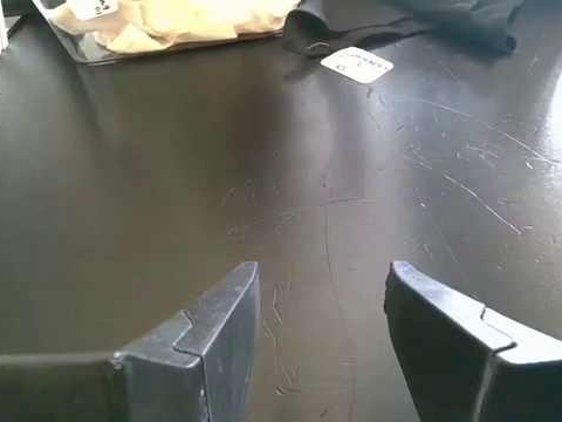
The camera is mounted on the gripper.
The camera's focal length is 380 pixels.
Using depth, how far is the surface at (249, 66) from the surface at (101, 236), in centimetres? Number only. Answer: 19
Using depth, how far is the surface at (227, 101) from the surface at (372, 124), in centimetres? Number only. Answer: 11
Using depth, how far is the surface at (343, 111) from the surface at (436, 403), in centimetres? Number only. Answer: 22
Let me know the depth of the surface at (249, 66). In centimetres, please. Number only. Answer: 32
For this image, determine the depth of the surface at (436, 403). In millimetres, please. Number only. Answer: 76
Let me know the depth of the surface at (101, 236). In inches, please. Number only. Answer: 8
